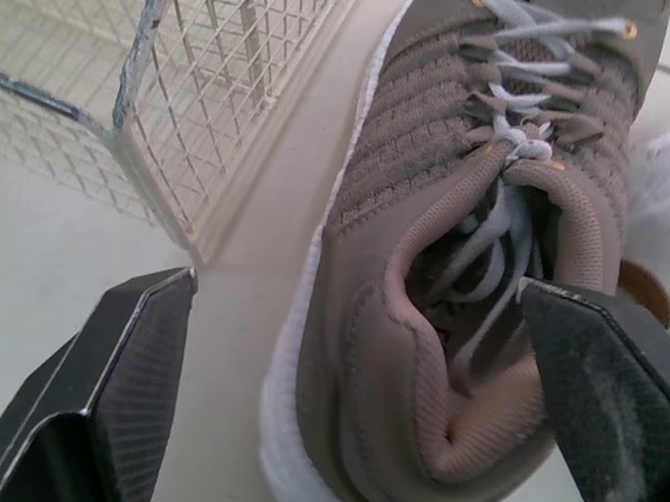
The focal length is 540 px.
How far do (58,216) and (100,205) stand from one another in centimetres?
1.8

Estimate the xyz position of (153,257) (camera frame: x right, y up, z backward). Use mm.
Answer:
(-73, -2, -210)

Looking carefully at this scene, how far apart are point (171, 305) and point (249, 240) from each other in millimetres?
129

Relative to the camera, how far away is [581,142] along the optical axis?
133 millimetres

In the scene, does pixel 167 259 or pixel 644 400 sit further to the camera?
pixel 167 259

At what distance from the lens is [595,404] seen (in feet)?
0.257

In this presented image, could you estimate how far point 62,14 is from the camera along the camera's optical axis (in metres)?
0.255

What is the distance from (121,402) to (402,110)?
10.7cm

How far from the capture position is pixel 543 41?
0.149 meters

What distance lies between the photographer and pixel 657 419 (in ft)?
0.217

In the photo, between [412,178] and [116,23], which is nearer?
[412,178]

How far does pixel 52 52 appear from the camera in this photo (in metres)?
0.245

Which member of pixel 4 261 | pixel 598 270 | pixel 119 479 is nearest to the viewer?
pixel 119 479

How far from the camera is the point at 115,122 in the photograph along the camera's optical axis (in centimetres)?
11.4

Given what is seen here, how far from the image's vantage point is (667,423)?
0.211 feet

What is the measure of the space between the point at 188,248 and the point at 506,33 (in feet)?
0.438

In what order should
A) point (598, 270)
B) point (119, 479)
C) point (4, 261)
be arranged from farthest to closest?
point (4, 261)
point (598, 270)
point (119, 479)

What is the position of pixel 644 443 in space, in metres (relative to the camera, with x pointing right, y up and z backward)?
(0.039, -0.024, -0.068)

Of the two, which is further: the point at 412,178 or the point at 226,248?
the point at 226,248

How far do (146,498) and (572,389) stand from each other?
2.60 inches

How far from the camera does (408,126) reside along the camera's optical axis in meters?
0.138

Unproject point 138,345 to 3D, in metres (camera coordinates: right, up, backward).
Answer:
(-0.027, -0.013, -0.071)
